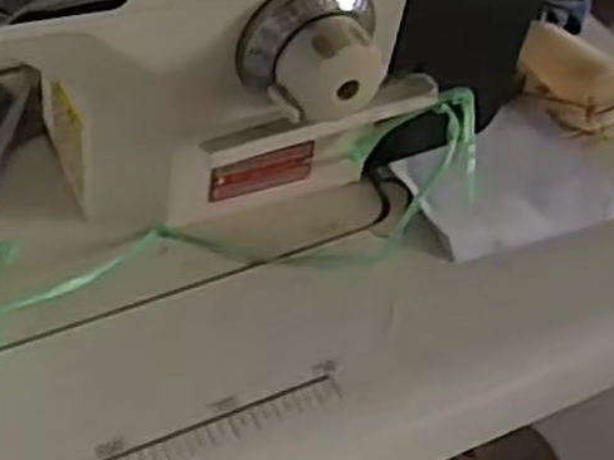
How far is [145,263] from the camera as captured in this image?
0.462m

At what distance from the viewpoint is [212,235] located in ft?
1.580

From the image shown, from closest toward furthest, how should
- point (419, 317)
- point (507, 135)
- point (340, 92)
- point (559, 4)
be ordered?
point (340, 92) → point (419, 317) → point (507, 135) → point (559, 4)

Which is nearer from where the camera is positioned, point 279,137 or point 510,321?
point 279,137

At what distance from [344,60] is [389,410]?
156 millimetres

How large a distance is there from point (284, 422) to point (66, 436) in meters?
0.091

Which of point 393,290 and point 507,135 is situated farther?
point 507,135

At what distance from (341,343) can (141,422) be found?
3.81 inches

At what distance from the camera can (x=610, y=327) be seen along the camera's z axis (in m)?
0.488

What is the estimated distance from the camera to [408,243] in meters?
0.490

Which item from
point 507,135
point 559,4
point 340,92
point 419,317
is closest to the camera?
point 340,92

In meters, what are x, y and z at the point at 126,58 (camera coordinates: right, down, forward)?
(-0.075, -0.072, 0.410)

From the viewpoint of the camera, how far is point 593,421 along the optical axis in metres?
0.813

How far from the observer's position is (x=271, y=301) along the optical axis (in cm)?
45.8

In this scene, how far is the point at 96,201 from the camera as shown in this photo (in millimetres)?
465

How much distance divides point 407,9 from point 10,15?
0.620 feet

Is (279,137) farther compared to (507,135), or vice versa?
(507,135)

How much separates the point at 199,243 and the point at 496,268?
14.5cm

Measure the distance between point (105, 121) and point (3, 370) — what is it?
0.114 metres

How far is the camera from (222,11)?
402mm

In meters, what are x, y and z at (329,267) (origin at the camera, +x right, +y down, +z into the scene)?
(0.010, 0.017, 0.474)

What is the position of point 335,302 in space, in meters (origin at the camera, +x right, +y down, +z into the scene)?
(0.013, 0.033, 0.464)

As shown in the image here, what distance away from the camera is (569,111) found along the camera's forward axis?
1.831 feet
